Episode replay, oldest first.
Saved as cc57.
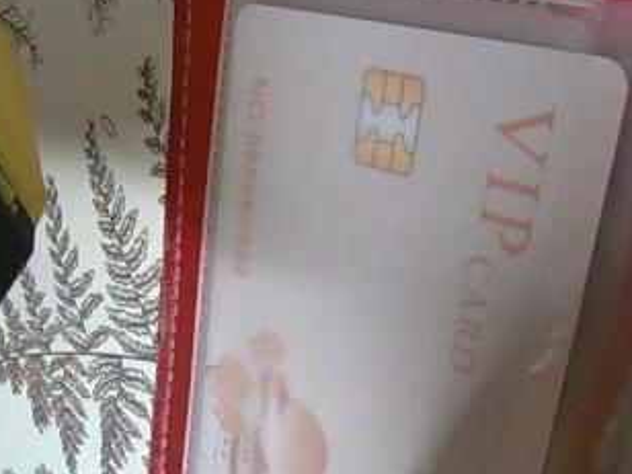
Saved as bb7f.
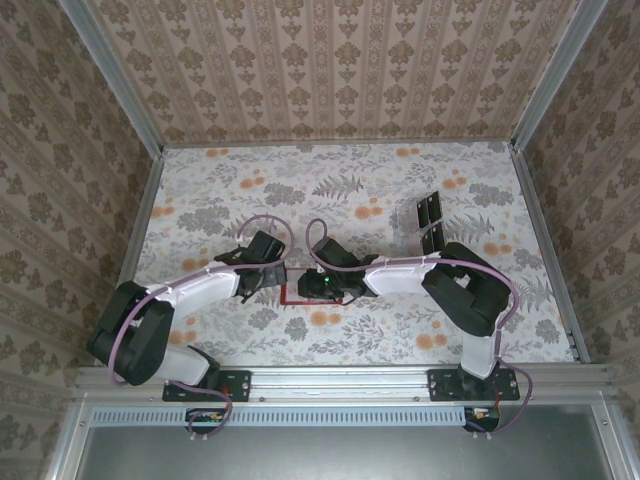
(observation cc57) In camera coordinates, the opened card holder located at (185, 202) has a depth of 5.2 in.
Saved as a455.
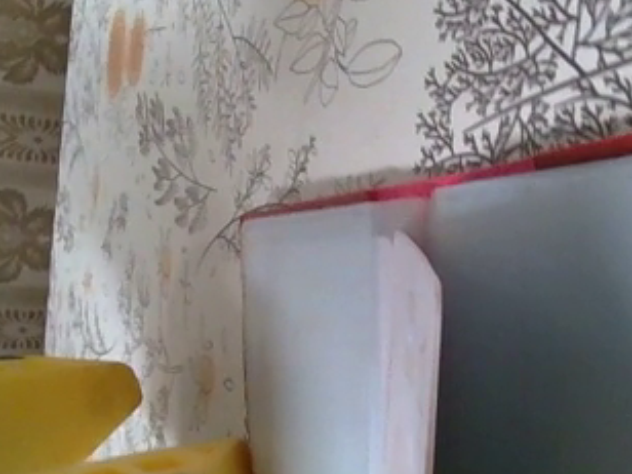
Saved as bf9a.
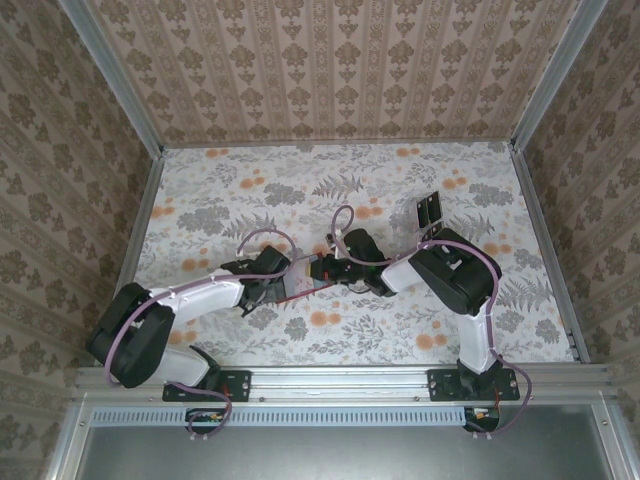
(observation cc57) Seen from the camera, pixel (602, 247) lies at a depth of 3.4 in.
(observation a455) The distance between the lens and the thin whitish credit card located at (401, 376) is 4.4 in.
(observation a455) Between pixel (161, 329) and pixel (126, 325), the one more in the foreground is pixel (161, 329).
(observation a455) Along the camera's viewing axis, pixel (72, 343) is 17.6 in out.
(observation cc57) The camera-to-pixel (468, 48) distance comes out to 3.8 in.
